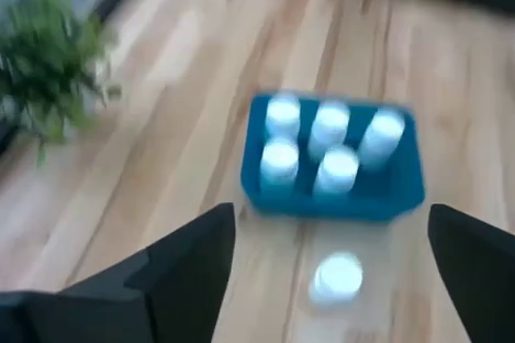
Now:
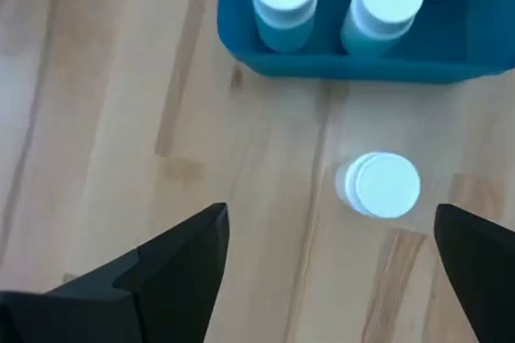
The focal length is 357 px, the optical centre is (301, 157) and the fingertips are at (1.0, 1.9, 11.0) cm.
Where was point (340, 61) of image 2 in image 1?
[312, 202]
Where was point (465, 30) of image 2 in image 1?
[390, 190]
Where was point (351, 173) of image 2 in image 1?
[318, 274]
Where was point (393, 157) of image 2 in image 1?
[345, 260]
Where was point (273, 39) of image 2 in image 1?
[270, 190]
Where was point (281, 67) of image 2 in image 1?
[275, 206]
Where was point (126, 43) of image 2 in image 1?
[172, 188]
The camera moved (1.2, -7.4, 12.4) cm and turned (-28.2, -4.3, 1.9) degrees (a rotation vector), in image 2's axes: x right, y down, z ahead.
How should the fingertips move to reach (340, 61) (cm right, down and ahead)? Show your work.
In image 1: (312, 202)
Lens distortion: small
Without the rotation = (312, 202) rotated by (28.2, 4.3, -1.9) degrees = (340, 19)
Disparity in y = 19 − 61 = -42 px
Pixels from centre = 19 − 157 = -138 px
Depth = (focal length × move down − pixels from centre × move ahead) / disparity = (357 × (-7.4) − (-138) × 12.4) / (-42) = (-2641.8 − (-1711.2)) / (-42) = -930.6 / (-42) = 22.2 cm
Right of the camera = (x − centre x) × depth / focal length = (340 − 301) × 22.2 / 357 = 2.4 cm
Down from the camera = (y − centre y) × depth / focal length = (61 − 157) × 22.2 / 357 = -6.0 cm
From the fingertips = (right, down, depth) − fingertips = (2.4, -6.0, 22.2) − (1.0, 1.9, 11.0) = (1.4, -7.9, 11.2) cm
Between the fingers? no
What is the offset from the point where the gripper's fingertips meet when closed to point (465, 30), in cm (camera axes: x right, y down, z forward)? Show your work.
In image 1: (390, 190)
Lens distortion: small
Without the rotation = (390, 190) rotated by (28.2, 4.3, -1.9) degrees = (426, 1)
Disparity in x = 426 − 465 = -39 px
Pixels from centre = 426 − 301 = 125 px
Depth = (focal length × move right − pixels from centre × move ahead) / disparity = (357 × 1.2 − 125 × 12.4) / (-39) = (428.4 − 1550) / (-39) = -1121.6 / (-39) = 28.8 cm
Right of the camera = (x − centre x) × depth / focal length = (465 − 301) × 28.8 / 357 = 13.2 cm
Down from the camera = (y − centre y) × depth / focal length = (30 − 157) × 28.8 / 357 = -10.2 cm
From the fingertips = (right, down, depth) − fingertips = (13.2, -10.2, 28.8) − (1.0, 1.9, 11.0) = (12.2, -12.1, 17.8) cm
Between the fingers? no
